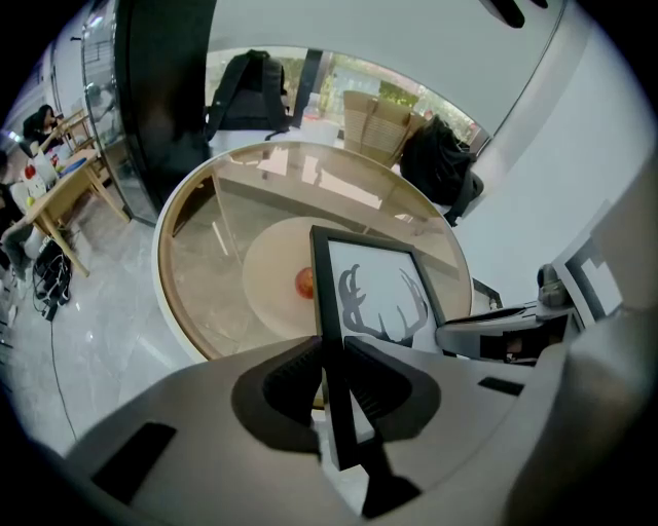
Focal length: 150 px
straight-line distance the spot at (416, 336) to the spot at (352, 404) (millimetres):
83
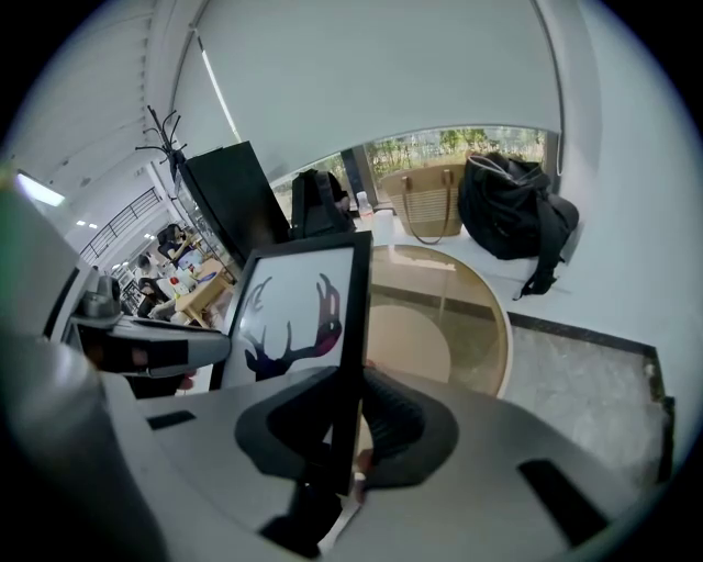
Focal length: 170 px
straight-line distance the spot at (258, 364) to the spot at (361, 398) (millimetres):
93
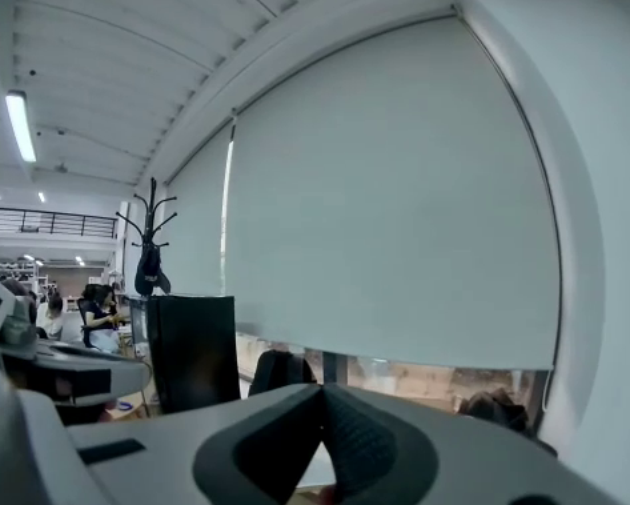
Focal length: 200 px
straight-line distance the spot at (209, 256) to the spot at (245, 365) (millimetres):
933
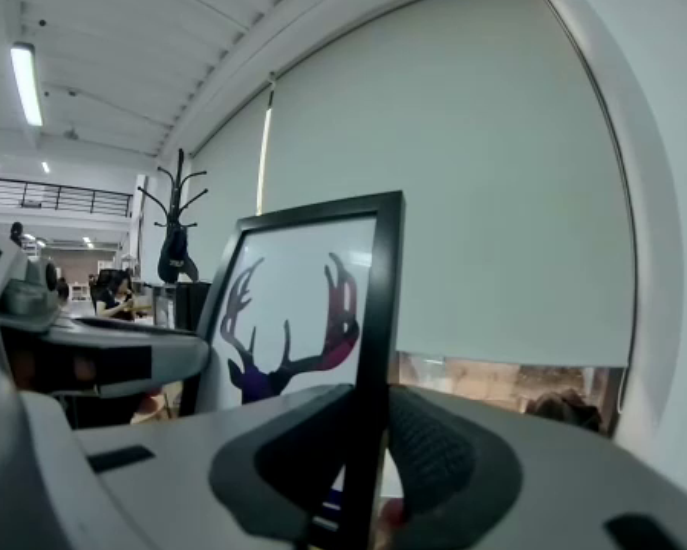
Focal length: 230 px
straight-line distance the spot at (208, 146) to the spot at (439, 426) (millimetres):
2775
